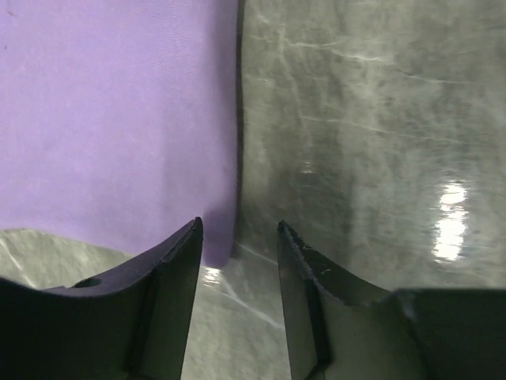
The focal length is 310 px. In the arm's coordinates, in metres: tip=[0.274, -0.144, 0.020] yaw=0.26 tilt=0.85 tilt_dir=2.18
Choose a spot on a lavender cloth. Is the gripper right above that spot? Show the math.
Lavender cloth: pixel (118, 144)
Going straight down, the gripper lands at: (248, 224)
Gap right in the picture ≈ -0.082 m
Gap up in the picture ≈ 0.041 m
Picture right, in the arm's axes = (cos(yaw), sin(yaw)) = (cos(0.26), sin(0.26)) = (0.966, 0.257)
Picture up, in the arm's axes = (-sin(yaw), cos(yaw)) = (-0.257, 0.966)
Move = gap right · picture right + gap up · picture up = -0.082 · (0.966, 0.257) + 0.041 · (-0.257, 0.966) = (-0.090, 0.019) m
Target = tip + move = (0.274, -0.144) + (-0.090, 0.019) = (0.184, -0.125) m
Distance to move = √((-0.090)² + 0.019²) = 0.092 m
Lined up (within 0.02 m)? 0.092 ≥ 0.02, so no
